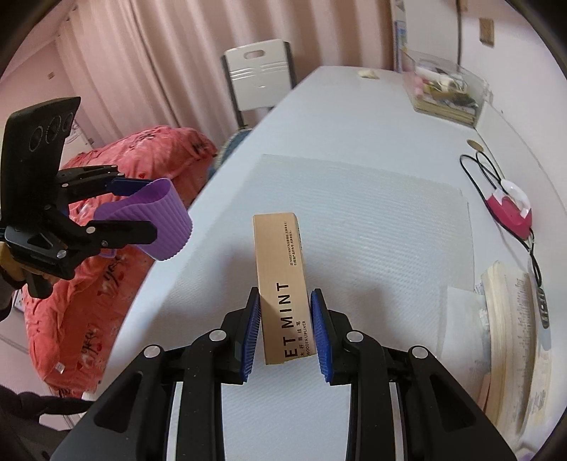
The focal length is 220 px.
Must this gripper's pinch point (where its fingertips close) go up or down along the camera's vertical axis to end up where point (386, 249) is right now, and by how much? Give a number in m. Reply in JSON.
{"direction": "up", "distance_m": 0.026}

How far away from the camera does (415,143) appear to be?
33.5 cm

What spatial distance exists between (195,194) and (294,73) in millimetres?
954

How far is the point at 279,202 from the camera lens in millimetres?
297

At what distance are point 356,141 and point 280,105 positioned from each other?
290mm

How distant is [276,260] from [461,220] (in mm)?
270

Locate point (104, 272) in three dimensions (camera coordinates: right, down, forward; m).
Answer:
(-0.871, 0.156, 0.795)

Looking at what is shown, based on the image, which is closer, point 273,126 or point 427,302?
point 427,302

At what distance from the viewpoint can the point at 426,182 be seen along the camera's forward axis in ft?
0.90

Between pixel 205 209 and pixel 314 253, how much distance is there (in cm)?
18.5

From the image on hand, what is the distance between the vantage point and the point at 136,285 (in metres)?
1.01

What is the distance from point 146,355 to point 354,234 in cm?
23.3

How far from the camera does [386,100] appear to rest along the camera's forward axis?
472 millimetres

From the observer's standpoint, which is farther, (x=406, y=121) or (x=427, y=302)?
(x=406, y=121)

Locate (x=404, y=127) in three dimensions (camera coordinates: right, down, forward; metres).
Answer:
(0.261, -0.241, 0.373)

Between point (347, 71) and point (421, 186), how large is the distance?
2.562 ft

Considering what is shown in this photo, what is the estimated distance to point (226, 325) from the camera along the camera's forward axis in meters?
0.09

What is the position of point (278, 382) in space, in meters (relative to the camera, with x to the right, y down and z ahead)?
(-0.004, 0.129, 0.169)

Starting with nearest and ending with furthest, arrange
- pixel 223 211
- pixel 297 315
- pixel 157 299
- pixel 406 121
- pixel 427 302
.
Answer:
pixel 297 315
pixel 427 302
pixel 157 299
pixel 223 211
pixel 406 121

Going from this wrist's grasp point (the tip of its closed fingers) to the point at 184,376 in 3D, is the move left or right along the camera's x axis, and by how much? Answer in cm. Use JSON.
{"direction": "left", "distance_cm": 3.3}

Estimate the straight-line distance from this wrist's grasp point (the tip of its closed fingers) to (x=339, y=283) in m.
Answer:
0.10

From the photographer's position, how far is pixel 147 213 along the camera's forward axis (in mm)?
135

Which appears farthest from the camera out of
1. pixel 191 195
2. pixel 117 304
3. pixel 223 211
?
pixel 191 195

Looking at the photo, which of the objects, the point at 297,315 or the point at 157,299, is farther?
the point at 157,299

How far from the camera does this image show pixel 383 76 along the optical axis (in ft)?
2.10

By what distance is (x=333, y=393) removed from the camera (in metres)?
0.15

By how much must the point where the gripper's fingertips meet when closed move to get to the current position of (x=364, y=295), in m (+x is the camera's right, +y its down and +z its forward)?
(0.079, 0.018, 0.073)
